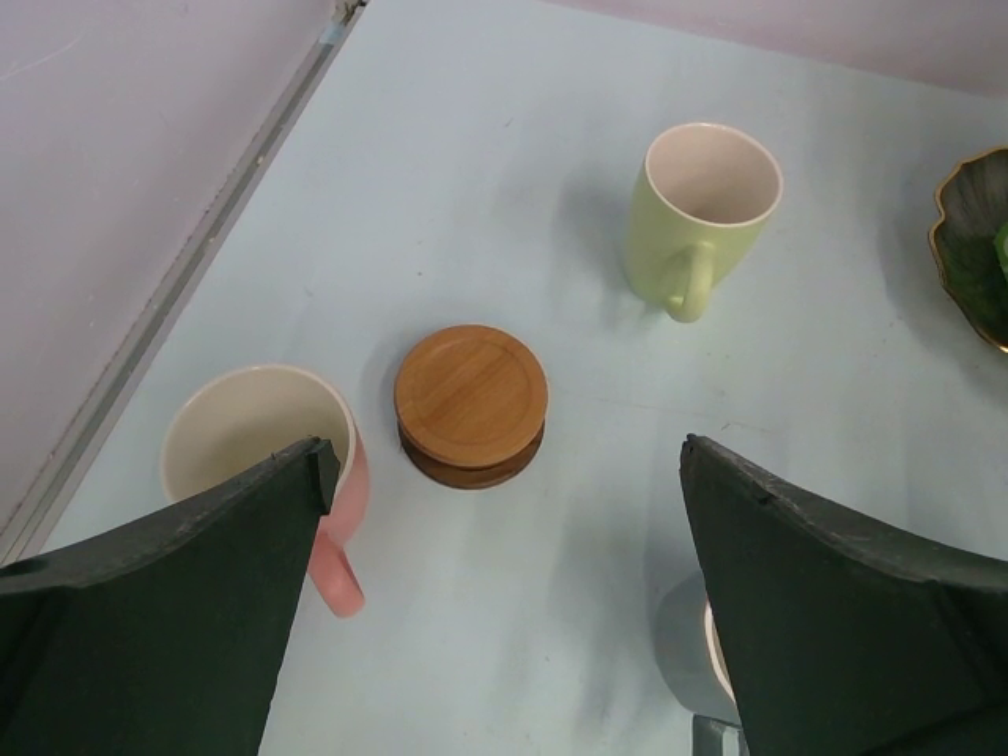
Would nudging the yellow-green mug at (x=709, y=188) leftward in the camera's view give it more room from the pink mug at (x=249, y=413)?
no
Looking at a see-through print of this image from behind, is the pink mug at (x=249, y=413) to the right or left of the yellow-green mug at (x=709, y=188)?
right
